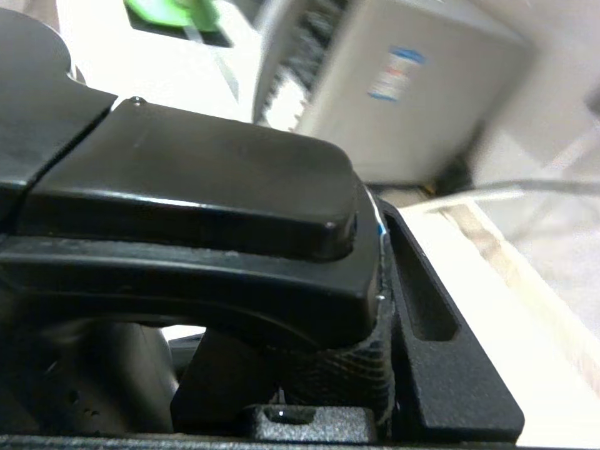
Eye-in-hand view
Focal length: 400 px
the depth at the spot at (585, 295)?
A) 559.8 cm B) 262.8 cm C) 123.3 cm D) 57.9 cm
D

How far is the spot at (505, 349) from where the picture was taken?
A) 118.9 cm B) 56.1 cm
B

If you stretched a string from the spot at (501, 77) straight to the spot at (531, 93), how long would it be?
A) 10.0 cm B) 15.0 cm C) 4.4 cm D) 6.6 cm
D

Tell me how far into the scene the spot at (501, 77) sits, measured from the camera.
A) 55.6 cm B) 114.5 cm C) 485.8 cm D) 235.8 cm
A

Give me the depth of the spot at (446, 161).
A) 150.4 cm B) 31.2 cm C) 68.5 cm
C

What's the z-distance of the spot at (512, 124) from the camera?
A) 123.9 cm B) 249.9 cm C) 61.4 cm
C

